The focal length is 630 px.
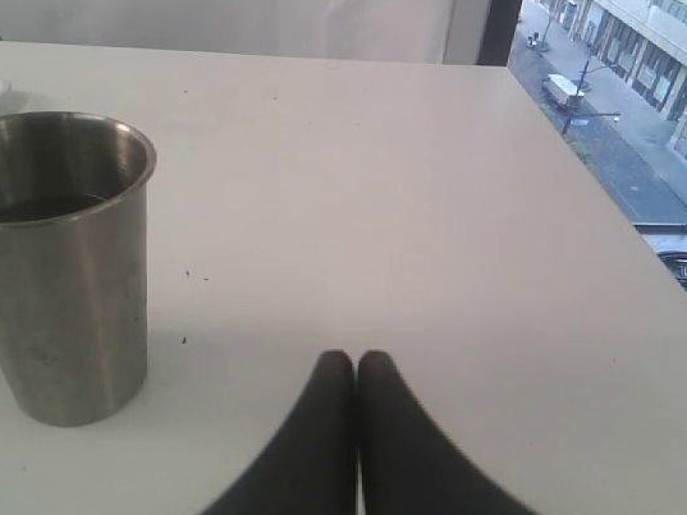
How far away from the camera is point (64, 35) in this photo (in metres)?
0.74

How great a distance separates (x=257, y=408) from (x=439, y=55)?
0.66m

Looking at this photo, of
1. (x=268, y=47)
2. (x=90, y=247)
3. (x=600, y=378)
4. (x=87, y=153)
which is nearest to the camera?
(x=90, y=247)

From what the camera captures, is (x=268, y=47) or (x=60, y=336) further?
(x=268, y=47)

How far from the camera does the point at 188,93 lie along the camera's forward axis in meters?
0.61

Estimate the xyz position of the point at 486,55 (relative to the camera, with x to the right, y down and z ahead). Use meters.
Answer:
(0.201, -0.283, 0.884)

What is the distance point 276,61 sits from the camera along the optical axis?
70.5cm

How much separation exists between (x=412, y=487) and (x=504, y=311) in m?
0.33

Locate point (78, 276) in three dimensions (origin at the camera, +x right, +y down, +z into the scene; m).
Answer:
(-0.101, 0.007, 0.241)

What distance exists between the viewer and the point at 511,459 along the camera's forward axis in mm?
306

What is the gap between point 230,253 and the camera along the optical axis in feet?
1.36

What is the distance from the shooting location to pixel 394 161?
54.0 cm

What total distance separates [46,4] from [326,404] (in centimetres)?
77.3

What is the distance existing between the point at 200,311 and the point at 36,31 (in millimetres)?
545

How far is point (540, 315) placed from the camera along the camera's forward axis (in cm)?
39.4

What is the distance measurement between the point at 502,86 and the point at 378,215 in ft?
1.07

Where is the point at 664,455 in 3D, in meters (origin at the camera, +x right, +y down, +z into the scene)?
(0.158, 0.098, 0.316)

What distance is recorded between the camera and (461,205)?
1.615 ft

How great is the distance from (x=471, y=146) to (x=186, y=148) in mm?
254

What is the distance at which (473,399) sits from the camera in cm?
33.4

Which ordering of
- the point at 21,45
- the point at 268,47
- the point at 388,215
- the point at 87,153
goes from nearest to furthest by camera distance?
1. the point at 87,153
2. the point at 388,215
3. the point at 21,45
4. the point at 268,47

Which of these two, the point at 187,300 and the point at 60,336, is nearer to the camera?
the point at 60,336

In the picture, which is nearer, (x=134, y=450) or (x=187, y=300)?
(x=134, y=450)
